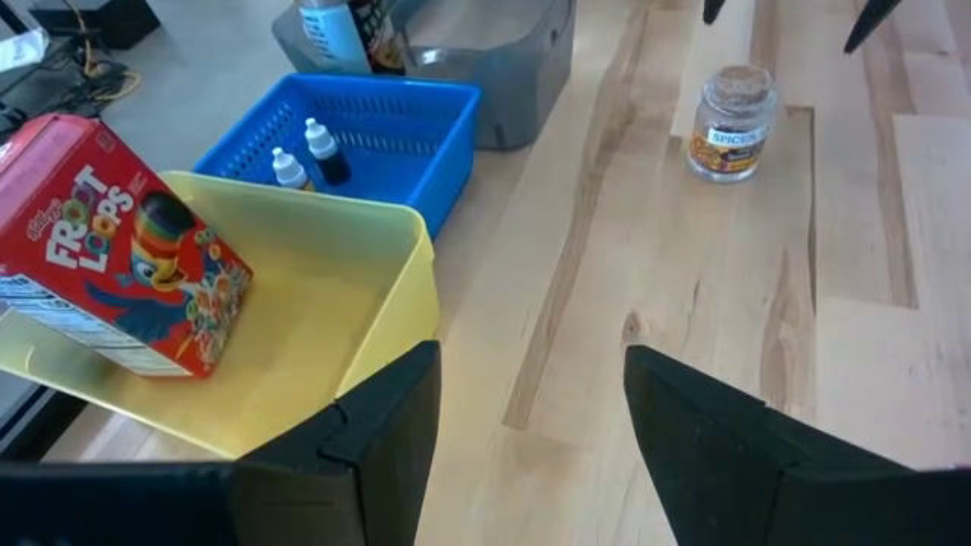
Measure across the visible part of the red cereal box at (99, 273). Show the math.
Actual size ≈ 8.4 cm
Opposite edges: (67, 335), (153, 173)
Apparent size = √((153 − 67)² + (335 − 173)²) = 183 px
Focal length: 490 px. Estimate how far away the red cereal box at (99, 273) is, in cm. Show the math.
Distance = focal length × actual size / apparent size = 490 × 8.4 / 183 = 22.5 cm
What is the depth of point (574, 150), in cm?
33.8
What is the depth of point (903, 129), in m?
0.303
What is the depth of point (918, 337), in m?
0.226
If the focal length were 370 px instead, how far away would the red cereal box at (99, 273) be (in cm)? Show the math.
Distance = focal length × actual size / apparent size = 370 × 8.4 / 183 = 17.0 cm
